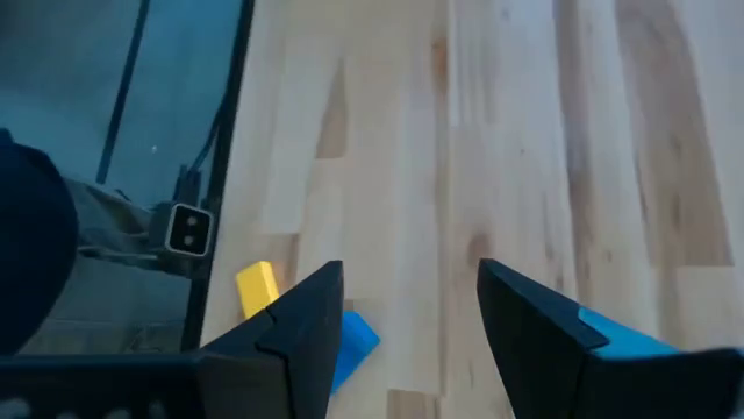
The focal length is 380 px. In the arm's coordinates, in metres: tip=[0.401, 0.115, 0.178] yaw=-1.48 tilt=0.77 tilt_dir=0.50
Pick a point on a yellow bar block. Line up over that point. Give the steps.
Yellow bar block: pixel (257, 283)
Spot straight below the gripper: (483, 315)
Error right in the image ≈ -0.184 m
Error up in the image ≈ 0.028 m
Image right, in the arm's axes = (cos(yaw), sin(yaw)) = (cos(-1.48), sin(-1.48)) = (0.091, -0.996)
Image up, in the arm's axes = (-sin(yaw), cos(yaw)) = (0.996, 0.091)
Move = error right × image right + error up × image up = -0.184 × (0.091, -0.996) + 0.028 × (0.996, 0.091) = (0.011, 0.186) m
Target = tip + move = (0.401, 0.115) + (0.011, 0.186) = (0.412, 0.301) m
Distance to move = √(0.011² + 0.186²) = 0.186 m
Lined up to begin with (within 0.02 m)? 0.186 ≥ 0.02, so no
